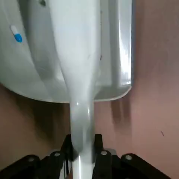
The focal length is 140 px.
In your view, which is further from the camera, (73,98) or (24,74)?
(24,74)

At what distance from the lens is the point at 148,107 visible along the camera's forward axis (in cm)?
21.0

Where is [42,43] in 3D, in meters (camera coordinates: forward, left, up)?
(0.175, 0.057, 0.056)

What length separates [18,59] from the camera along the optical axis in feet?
0.568

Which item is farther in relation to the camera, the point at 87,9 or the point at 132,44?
the point at 132,44

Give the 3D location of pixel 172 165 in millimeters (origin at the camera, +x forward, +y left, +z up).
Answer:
(243, -142, -130)

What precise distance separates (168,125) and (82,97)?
0.168m

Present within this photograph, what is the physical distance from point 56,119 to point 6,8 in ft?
0.540

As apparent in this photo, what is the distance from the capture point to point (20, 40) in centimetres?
17.3

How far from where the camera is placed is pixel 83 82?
114mm

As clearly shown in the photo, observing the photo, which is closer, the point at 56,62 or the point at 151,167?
the point at 151,167

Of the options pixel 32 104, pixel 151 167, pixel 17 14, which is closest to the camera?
pixel 151 167

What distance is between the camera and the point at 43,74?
18.4 cm

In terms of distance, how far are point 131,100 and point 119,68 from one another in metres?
0.051

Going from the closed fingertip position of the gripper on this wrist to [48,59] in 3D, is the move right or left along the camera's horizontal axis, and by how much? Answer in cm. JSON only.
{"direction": "left", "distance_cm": 4.6}

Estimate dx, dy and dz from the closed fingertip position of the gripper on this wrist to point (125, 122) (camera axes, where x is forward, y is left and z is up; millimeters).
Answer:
(69, -60, 4)

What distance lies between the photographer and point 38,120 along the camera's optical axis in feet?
0.799

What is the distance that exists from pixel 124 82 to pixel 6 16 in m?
0.162

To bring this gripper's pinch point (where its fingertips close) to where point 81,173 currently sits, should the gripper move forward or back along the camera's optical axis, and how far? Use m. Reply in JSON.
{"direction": "back", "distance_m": 0.025}

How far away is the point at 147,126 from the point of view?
22.2cm

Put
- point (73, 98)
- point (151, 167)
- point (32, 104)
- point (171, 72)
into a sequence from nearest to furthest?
point (151, 167)
point (73, 98)
point (171, 72)
point (32, 104)

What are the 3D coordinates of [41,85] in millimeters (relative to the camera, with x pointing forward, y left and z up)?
(183, 60, 5)

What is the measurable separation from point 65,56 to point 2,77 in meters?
0.079

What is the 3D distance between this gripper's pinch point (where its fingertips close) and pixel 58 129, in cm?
10.3

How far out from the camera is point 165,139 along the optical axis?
226 mm

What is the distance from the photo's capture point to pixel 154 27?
17.1 centimetres

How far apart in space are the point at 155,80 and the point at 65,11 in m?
0.149
